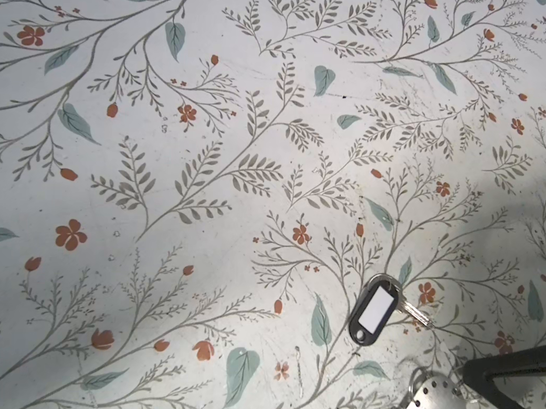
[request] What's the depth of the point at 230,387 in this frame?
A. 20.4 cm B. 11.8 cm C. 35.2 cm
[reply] A
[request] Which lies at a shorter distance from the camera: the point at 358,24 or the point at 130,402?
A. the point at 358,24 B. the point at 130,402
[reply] B
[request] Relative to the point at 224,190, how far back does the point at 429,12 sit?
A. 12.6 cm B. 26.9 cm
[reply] A
